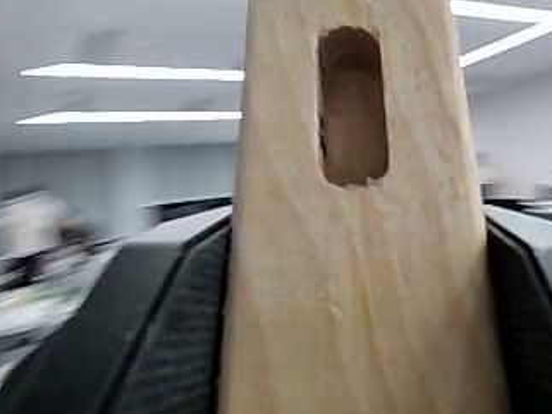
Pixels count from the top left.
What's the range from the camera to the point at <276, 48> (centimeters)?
It's 8.8 centimeters away.
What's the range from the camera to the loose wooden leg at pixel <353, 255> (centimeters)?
It's 7.5 centimeters away.
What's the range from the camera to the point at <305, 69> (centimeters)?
It's 8.6 centimeters away.
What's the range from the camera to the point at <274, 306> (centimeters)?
It's 7.5 centimeters away.
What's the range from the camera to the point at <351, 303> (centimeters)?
It's 7.3 centimeters away.
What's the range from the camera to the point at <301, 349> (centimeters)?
It's 7.3 centimeters away.
